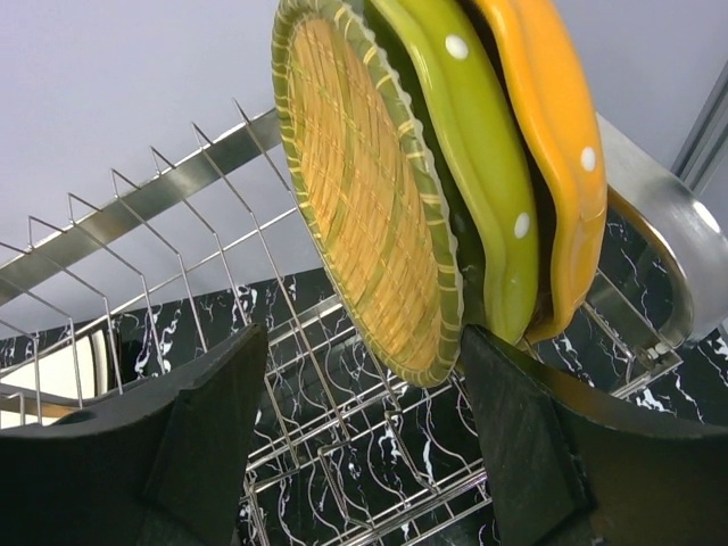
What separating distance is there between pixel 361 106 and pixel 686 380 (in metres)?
0.50

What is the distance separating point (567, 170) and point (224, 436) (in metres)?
0.11

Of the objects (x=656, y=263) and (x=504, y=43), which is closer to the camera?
(x=504, y=43)

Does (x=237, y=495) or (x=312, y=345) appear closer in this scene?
(x=237, y=495)

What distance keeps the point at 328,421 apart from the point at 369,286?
368 millimetres

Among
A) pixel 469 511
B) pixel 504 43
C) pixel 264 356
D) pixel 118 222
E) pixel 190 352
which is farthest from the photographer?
pixel 190 352

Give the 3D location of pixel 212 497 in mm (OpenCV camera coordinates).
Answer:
(-34, 48, 97)

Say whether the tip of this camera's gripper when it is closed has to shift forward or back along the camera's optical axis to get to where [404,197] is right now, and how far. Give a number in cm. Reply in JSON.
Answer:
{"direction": "forward", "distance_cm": 2.5}

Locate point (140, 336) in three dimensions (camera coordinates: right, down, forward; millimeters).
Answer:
(-363, 93, 705)

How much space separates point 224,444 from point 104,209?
0.827 ft

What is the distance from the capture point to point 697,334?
0.16 metres

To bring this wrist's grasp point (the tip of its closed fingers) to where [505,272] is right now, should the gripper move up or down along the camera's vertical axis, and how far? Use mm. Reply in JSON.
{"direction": "up", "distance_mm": 21}

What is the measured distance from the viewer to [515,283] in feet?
0.43

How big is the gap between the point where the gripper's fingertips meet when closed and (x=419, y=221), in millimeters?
48

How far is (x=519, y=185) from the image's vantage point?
0.376ft

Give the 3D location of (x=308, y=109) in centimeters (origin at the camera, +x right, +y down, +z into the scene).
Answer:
(-3.1, -8.6, 22.9)

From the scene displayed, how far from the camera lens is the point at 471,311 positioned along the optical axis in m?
0.14

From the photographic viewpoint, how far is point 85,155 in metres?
0.43

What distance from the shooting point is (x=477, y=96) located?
0.357 feet

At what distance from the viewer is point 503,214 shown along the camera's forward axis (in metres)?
0.12

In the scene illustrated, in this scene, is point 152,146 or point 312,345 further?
point 312,345

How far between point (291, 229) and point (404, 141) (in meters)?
0.47

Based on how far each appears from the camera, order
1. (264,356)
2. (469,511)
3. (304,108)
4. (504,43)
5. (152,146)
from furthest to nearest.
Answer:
(469,511) > (152,146) > (304,108) > (264,356) > (504,43)

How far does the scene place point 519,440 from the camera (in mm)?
94

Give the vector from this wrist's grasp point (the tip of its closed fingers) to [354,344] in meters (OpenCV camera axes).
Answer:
(-0.017, 0.070, 0.455)

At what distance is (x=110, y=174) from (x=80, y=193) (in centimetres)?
5.1

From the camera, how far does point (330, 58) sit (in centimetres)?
17.3
